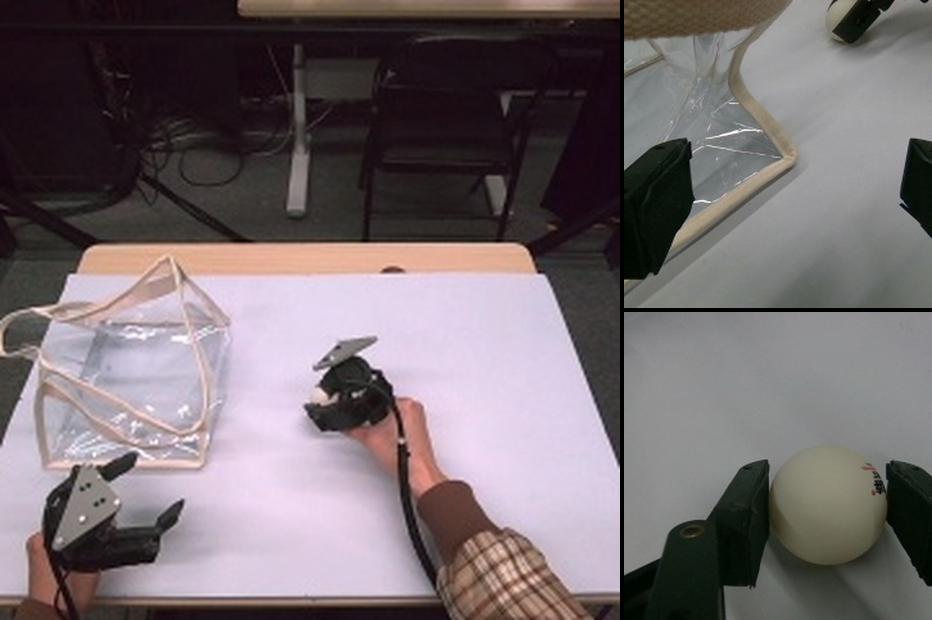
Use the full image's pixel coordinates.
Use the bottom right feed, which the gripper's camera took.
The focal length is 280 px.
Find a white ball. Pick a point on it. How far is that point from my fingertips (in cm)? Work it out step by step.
Where the fingertips would meet: at (827, 481), depth ~ 11.2 cm
White ball: at (828, 503), depth ~ 7.6 cm
Forward = object depth - fingertip depth = 7.6 - 11.2 = -3.6 cm
Right of the fingertips ~ -0.3 cm
Down from the fingertips ~ 0.4 cm
Straight-line distance = sqrt(forward**2 + right**2 + down**2) = sqrt((-3.6)**2 + (-0.3)**2 + 0.4**2) = 3.6 cm
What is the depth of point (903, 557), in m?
0.107
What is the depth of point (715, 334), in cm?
15.0
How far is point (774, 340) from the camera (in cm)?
15.0
